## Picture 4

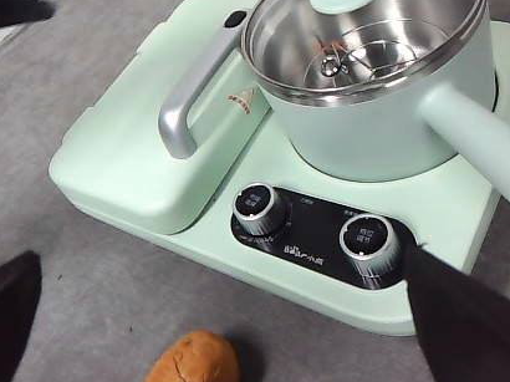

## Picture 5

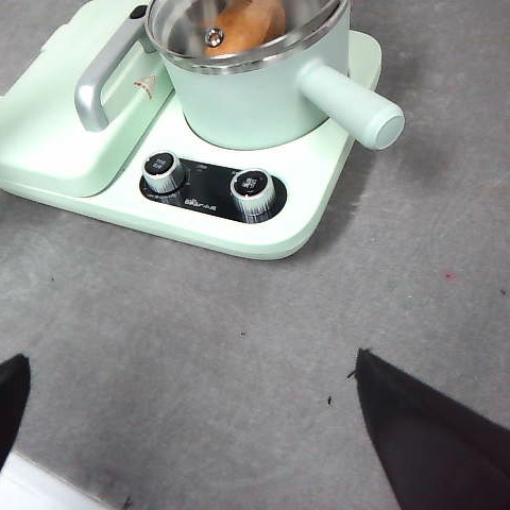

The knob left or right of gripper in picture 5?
left

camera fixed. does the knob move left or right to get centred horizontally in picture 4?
left

